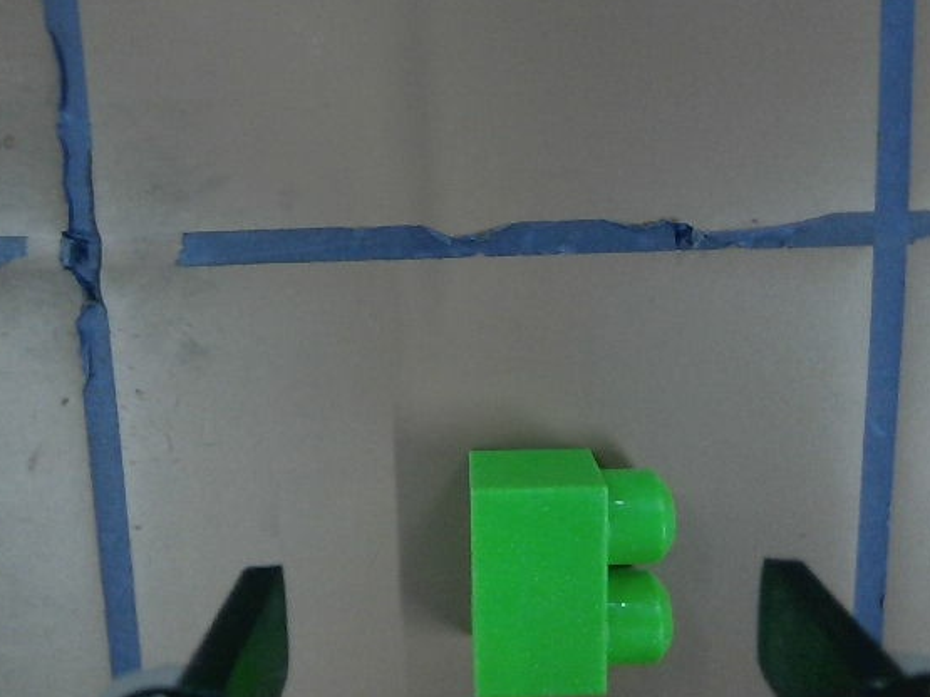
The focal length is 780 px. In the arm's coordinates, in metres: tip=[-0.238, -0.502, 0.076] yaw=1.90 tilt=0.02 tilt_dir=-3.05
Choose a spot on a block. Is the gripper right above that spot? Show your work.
Block: pixel (567, 570)
Spot straight below the gripper: (504, 495)
Gap right in the picture ≈ 0.017 m
Gap up in the picture ≈ -0.022 m
Picture right, in the arm's axes = (cos(yaw), sin(yaw)) = (cos(1.90), sin(1.90)) = (-0.323, 0.946)
Picture up, in the arm's axes = (-sin(yaw), cos(yaw)) = (-0.946, -0.323)
Move = gap right · picture right + gap up · picture up = 0.017 · (-0.323, 0.946) + (-0.022) · (-0.946, -0.323) = (0.015, 0.023) m
Goal = tip + move = (-0.238, -0.502) + (0.015, 0.023) = (-0.223, -0.479) m
Distance to move = √(0.015² + 0.023²) = 0.027 m
Lined up (within 0.02 m)? 0.027 ≥ 0.02, so no
